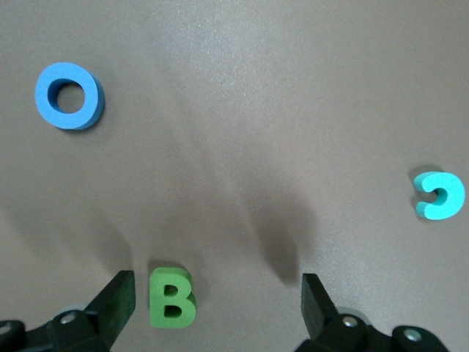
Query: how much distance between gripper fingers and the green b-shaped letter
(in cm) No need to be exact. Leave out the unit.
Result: 3
